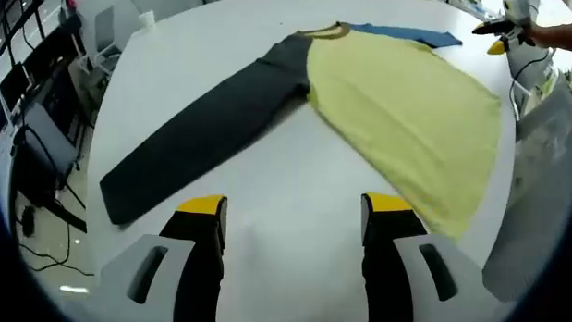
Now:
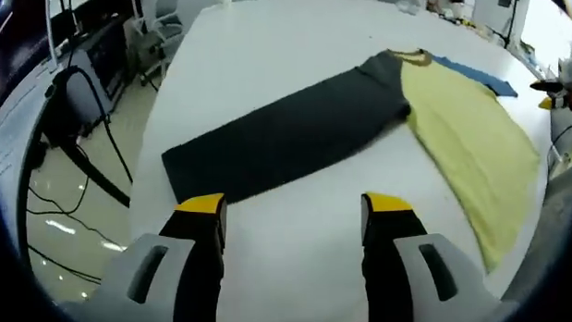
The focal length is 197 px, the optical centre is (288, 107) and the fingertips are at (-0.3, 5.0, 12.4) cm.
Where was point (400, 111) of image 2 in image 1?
[293, 92]
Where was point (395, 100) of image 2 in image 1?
[294, 81]
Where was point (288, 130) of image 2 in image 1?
[189, 135]
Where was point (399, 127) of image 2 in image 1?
[301, 107]
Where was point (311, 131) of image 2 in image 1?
[208, 133]
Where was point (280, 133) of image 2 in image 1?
[183, 141]
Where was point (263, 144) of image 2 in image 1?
[170, 154]
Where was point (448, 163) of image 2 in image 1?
[361, 135]
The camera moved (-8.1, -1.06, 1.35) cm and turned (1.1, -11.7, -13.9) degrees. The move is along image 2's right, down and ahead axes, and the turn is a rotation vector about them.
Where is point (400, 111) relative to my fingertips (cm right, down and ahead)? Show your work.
Match in image 1: (293, 92)
Lens distortion: too large to triangulate
Depth: about 22.8 cm
Right of the camera: about 14.7 cm
Down from the camera: about 0.5 cm
Offset = (right, down, depth) - fingertips = (14.7, 0.5, 22.8) - (-0.3, 5.0, 12.4) = (15.0, -4.5, 10.4) cm
Between the fingers? no
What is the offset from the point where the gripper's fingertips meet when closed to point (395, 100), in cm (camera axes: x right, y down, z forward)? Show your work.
Match in image 1: (294, 81)
Lens distortion: too large to triangulate
Depth: about 24.1 cm
Right of the camera: about 14.7 cm
Down from the camera: about -1.0 cm
Offset = (right, down, depth) - fingertips = (14.7, -1.0, 24.1) - (-0.3, 5.0, 12.4) = (15.0, -6.0, 11.7) cm
Between the fingers? no
